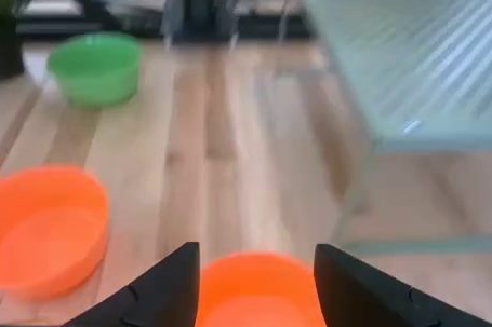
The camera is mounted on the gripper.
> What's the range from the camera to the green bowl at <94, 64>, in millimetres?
498 millimetres
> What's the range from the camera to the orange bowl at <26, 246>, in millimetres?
309 millimetres
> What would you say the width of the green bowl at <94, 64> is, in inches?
4.6 inches
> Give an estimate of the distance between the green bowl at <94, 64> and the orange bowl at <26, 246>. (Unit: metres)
0.301 metres
